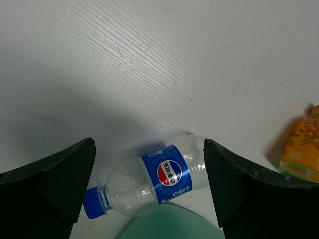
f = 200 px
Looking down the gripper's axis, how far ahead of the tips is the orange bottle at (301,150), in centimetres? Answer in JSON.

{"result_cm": 6.5}

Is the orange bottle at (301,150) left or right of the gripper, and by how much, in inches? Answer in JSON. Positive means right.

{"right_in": 8.5}

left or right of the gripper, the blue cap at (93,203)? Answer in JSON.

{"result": "left"}

